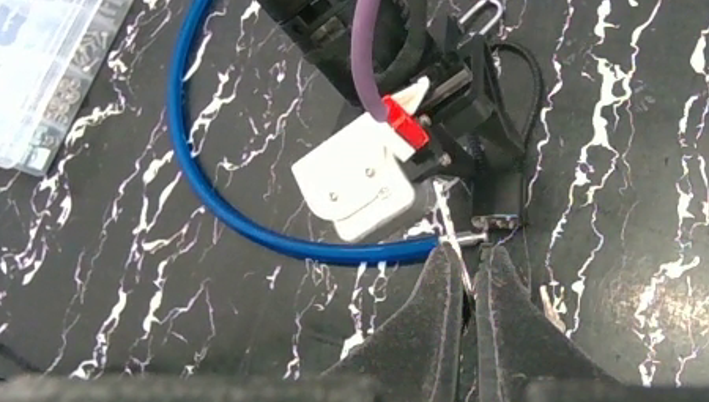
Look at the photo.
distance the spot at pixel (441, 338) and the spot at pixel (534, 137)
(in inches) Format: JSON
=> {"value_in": 14.4}
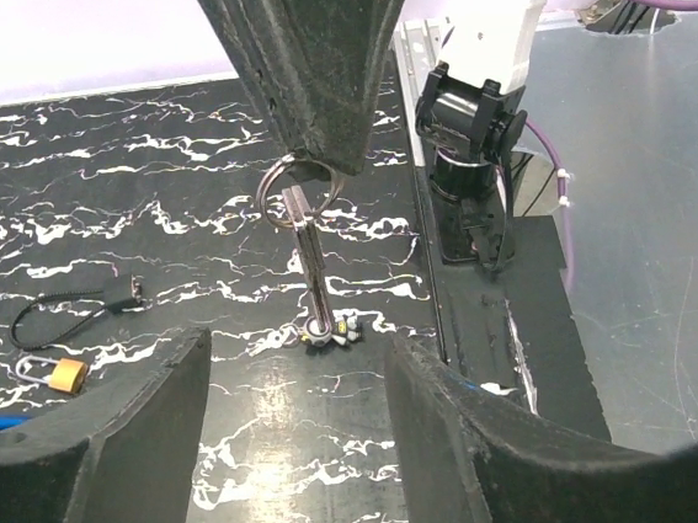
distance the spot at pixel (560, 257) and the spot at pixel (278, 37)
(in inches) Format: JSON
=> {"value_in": 19.3}
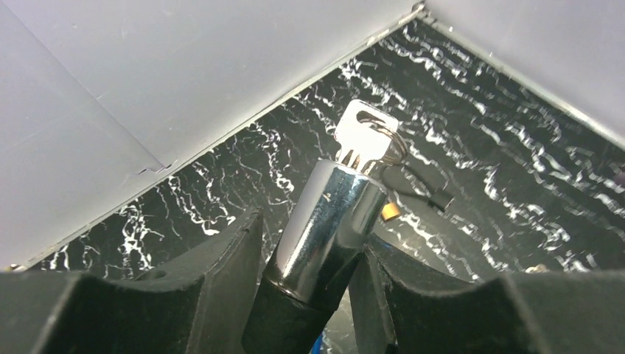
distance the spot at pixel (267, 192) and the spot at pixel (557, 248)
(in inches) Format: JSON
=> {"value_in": 20.4}
